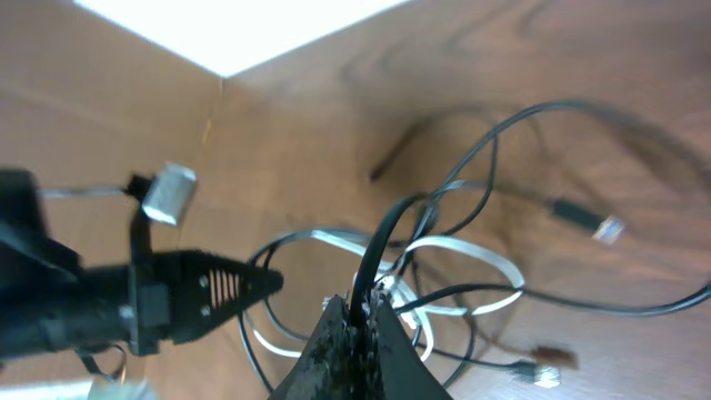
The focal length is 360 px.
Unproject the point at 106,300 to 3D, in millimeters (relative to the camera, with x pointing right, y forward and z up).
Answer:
(-165, 240, -69)

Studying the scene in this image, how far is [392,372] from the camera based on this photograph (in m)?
0.062

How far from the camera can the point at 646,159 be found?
11.28 inches

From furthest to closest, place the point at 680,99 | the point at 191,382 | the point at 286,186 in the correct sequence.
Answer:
the point at 191,382 > the point at 286,186 > the point at 680,99

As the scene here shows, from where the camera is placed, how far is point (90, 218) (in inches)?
31.57

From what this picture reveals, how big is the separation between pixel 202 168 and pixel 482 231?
78.3cm

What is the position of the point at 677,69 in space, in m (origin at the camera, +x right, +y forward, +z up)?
(0.260, 0.286, 0.103)

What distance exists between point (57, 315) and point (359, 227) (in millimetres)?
332

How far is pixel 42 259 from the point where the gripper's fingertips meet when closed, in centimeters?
23.8

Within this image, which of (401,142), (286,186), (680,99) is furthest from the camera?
(286,186)

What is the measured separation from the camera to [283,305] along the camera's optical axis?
1.864 ft

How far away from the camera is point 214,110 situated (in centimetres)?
97.3

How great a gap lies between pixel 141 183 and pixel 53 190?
2.197 feet

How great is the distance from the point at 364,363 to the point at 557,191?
32.1cm

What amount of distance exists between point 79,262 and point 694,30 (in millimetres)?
500

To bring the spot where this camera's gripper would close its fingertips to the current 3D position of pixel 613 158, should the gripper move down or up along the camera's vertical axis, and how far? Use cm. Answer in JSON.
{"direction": "up", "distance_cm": 6.9}

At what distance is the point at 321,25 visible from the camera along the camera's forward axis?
0.647 meters

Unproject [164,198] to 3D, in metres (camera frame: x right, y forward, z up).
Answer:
(-0.138, 0.264, 0.000)

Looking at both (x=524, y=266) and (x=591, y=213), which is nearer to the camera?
(x=591, y=213)

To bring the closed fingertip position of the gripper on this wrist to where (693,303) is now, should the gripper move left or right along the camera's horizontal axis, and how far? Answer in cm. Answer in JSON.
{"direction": "right", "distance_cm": 23.8}

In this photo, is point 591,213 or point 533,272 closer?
point 591,213

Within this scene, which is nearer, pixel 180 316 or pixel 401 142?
pixel 180 316

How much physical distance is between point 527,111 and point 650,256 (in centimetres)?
16.8

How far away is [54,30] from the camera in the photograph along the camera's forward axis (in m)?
0.737

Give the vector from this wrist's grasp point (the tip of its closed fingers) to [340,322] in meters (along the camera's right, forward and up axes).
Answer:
(-0.002, -0.014, 0.007)

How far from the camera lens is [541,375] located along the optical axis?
302mm

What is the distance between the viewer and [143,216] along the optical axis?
258 mm
